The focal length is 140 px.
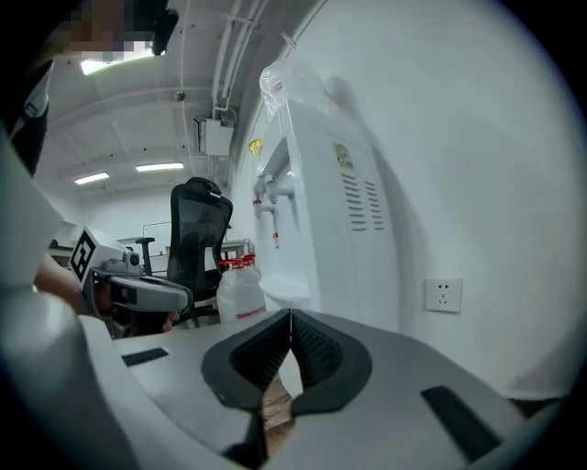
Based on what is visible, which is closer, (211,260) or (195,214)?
(195,214)

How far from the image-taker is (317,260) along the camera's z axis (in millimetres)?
190

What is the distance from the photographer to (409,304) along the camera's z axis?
0.286 meters

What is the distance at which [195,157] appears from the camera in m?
2.773

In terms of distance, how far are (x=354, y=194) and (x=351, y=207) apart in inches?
1.33

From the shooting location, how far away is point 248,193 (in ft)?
6.234

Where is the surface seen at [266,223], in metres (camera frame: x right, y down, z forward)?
(-0.083, -0.047, 0.420)

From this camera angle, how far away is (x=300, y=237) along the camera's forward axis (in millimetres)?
266

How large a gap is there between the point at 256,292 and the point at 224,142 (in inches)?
117.03

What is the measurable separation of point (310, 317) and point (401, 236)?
13.80 inches

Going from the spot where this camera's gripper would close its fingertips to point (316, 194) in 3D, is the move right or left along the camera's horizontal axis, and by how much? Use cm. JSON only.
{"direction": "right", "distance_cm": 4.3}

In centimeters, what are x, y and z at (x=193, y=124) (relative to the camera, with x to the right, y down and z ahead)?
(-178.1, -204.9, 173.6)

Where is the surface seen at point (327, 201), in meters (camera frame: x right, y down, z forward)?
(0.056, -0.060, 0.216)

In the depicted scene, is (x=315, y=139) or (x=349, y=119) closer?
(x=315, y=139)

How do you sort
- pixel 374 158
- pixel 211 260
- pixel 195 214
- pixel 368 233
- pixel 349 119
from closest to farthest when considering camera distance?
1. pixel 368 233
2. pixel 374 158
3. pixel 349 119
4. pixel 195 214
5. pixel 211 260

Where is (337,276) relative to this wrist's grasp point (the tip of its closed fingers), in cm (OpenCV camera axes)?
(7.4, 0.6, 9.8)

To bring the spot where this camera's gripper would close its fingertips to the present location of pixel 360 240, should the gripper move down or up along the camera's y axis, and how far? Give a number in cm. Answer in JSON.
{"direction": "up", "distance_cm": 4.9}

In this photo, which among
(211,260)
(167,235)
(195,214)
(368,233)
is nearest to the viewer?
(368,233)

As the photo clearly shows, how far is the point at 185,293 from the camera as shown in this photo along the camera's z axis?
13.2 centimetres

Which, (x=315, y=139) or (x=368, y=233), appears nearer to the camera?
(x=315, y=139)

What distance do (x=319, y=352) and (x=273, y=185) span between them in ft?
0.874

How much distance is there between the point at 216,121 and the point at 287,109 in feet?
8.801

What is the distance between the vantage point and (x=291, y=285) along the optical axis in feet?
0.948

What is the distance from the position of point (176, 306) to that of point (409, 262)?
18.17 inches

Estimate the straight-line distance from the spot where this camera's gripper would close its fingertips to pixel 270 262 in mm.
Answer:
311

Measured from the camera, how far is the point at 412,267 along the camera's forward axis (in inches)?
11.30

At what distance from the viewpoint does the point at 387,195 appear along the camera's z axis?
12.94 inches
